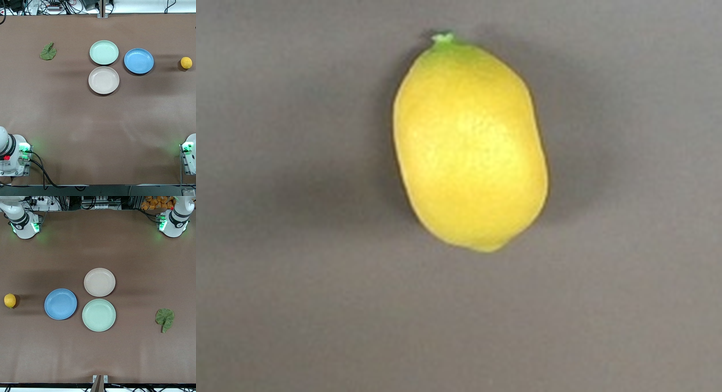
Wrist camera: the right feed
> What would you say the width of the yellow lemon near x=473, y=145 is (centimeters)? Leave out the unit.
5.8
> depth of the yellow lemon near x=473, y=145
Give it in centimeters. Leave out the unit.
34.1
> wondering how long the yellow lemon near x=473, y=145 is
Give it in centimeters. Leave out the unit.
9.1
